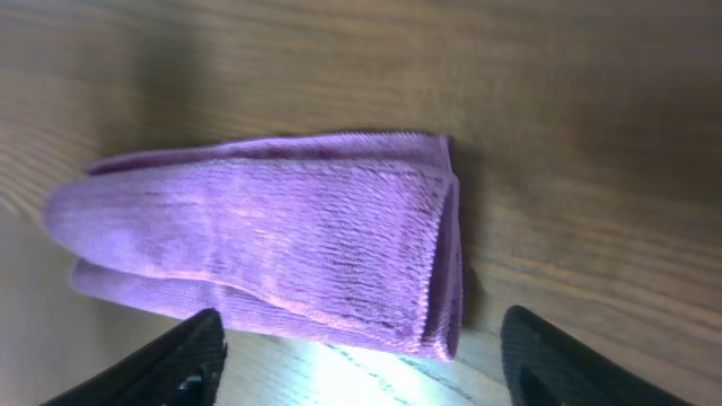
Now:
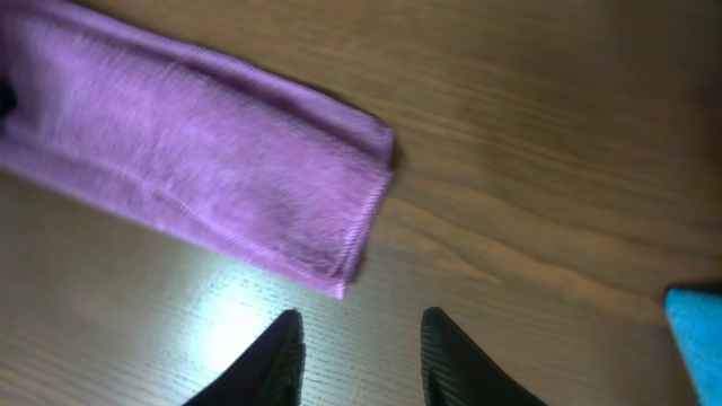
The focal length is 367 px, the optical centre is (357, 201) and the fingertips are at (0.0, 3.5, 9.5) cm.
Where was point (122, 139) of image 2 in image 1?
[191, 247]
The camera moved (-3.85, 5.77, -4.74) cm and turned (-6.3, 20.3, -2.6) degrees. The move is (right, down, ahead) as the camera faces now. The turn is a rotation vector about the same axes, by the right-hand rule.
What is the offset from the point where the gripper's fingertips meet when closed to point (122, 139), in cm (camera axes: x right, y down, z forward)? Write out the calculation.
Match in image 1: (191, 247)
Lens distortion: small
Corrected for the turn = (191, 247) rotated by (6.3, -20.3, 2.6) degrees = (-5, 200)
Shift in x = -5 − 122 = -127 px
Pixels from centre = -5 − 357 = -362 px
Depth = (focal length × move right − pixels from centre × move ahead) ÷ shift = (367 × (-3.85) − (-362) × (-4.74)) ÷ (-127) = (-1412.95 − 1715.88) ÷ (-127) = -3128.83 ÷ (-127) = 24.6 cm
Right of the camera ≈ -15.9 cm
Down from the camera ≈ -4.2 cm
From the fingertips = (right, down, depth) − fingertips = (-15.9, -4.2, 24.6) − (0.0, 3.5, 9.5) = (-15.9, -7.7, 15.1) cm
Is that point where the fingertips would close? no
